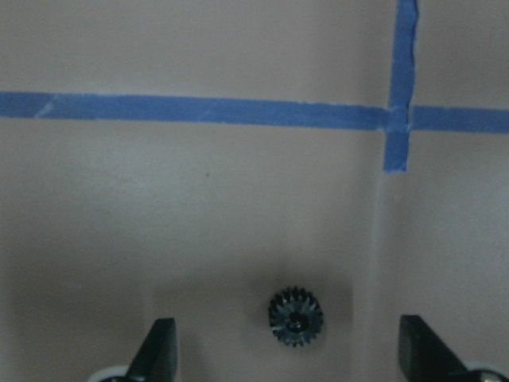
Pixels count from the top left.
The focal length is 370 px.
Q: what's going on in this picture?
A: a small dark toothed gear sits on a pale, smudged surface marked with crossing strips of blue tape, with dark gripper tips at the bottom edge.
Q: gripper aperture needed for the small black bearing gear at pixel (296, 316)? Use centimetres.
A: about 2.3 cm
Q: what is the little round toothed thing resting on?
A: it's resting on a plain, pale surface.
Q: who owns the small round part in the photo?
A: i can't tell who owns it from the photo.
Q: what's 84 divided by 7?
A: it's 12
